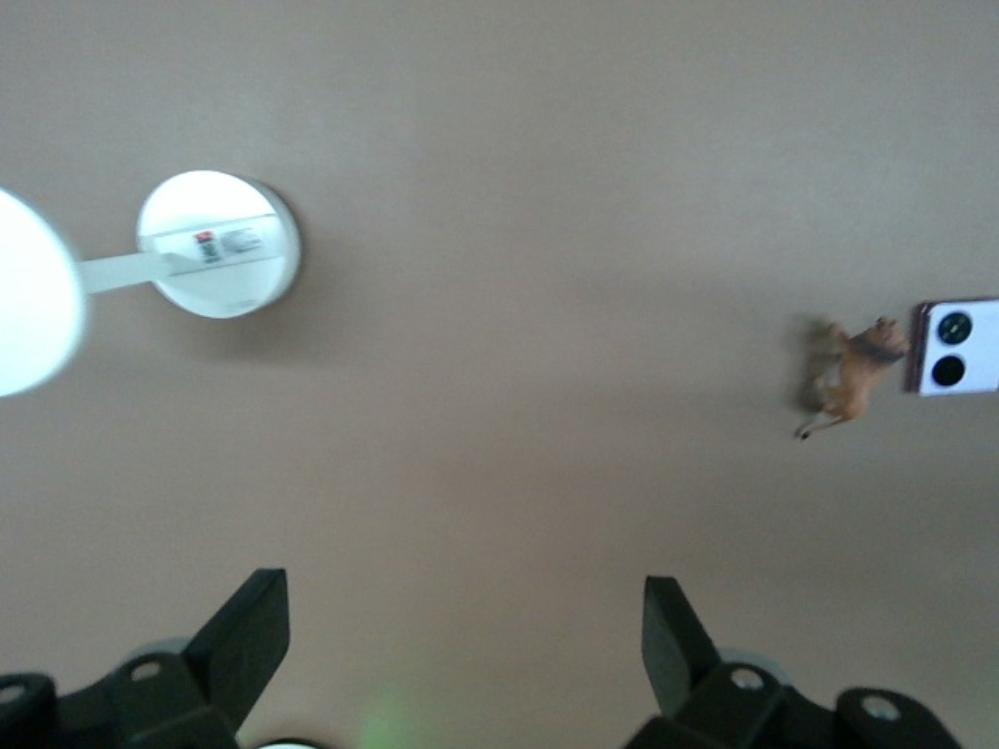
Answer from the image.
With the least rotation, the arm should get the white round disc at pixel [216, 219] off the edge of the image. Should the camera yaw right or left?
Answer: Right
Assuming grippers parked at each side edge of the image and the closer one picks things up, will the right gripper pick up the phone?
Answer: Yes
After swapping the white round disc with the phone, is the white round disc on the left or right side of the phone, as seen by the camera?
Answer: Right
